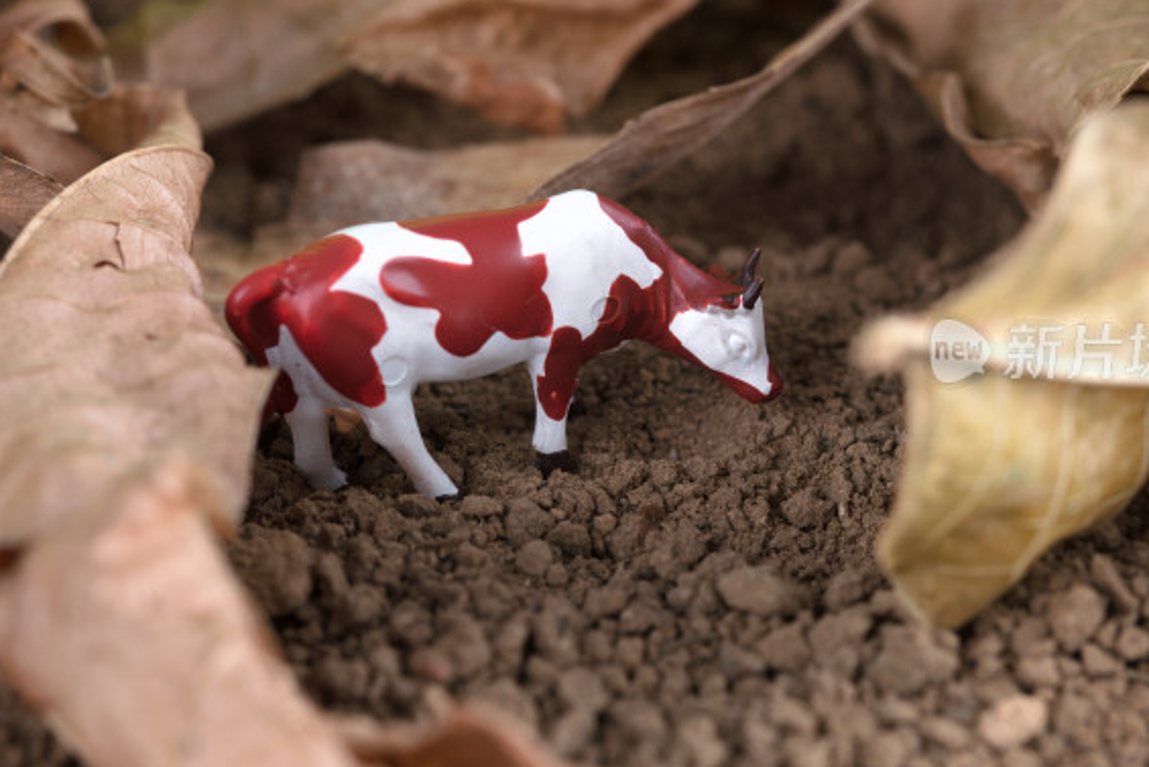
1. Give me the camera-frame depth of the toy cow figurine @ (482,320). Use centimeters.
24.2 centimeters, roughly.
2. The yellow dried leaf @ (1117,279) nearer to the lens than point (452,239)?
Yes.
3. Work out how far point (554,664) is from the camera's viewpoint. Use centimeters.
Roughly 22.0 centimeters.
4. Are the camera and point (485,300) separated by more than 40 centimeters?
No.
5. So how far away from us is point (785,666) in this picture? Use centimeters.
I'd estimate 22.1 centimeters.
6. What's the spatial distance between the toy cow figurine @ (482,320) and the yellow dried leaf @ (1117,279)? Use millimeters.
I get 68 millimeters.
